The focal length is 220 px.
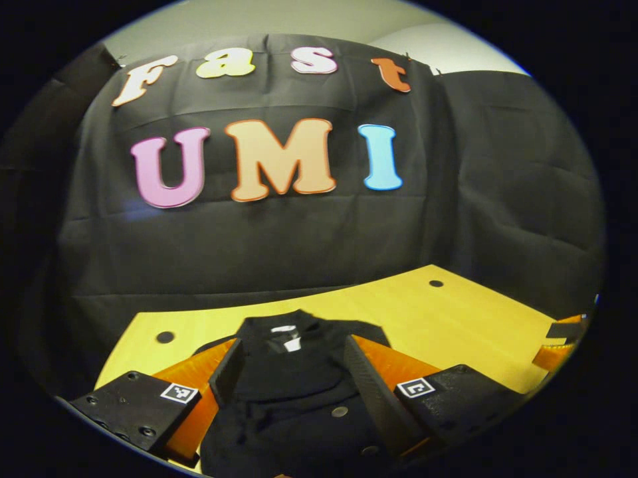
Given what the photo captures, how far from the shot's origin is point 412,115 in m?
0.66

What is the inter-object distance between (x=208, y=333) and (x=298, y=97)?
836 millimetres

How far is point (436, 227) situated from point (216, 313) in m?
0.87

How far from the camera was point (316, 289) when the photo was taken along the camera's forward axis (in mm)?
753

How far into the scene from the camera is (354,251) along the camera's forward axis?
75.0 centimetres

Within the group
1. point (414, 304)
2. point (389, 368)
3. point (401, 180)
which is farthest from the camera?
point (401, 180)

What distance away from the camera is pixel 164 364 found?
255mm

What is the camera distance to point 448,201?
0.78 m

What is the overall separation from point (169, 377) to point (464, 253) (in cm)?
97.6

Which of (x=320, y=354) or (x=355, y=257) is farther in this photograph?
(x=355, y=257)

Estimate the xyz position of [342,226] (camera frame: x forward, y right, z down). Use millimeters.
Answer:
(715, 81, -47)

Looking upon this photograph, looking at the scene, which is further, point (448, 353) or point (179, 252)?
point (179, 252)

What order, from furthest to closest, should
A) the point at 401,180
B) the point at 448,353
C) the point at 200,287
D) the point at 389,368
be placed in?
1. the point at 401,180
2. the point at 200,287
3. the point at 448,353
4. the point at 389,368

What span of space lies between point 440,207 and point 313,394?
0.85 metres

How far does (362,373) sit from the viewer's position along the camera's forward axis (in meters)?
0.10

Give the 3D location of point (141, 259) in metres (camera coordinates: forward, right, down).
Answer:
(0.516, -0.590, 0.080)

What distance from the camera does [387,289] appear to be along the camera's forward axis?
612 millimetres

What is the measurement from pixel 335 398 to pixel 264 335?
0.22 metres

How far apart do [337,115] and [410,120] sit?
322 mm

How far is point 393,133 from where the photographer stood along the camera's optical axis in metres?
0.67

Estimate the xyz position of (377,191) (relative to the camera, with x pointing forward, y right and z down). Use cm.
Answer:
(71.2, 21.2, -19.0)

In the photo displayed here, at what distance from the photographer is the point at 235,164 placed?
0.56 metres

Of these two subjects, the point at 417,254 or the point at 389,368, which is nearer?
the point at 389,368
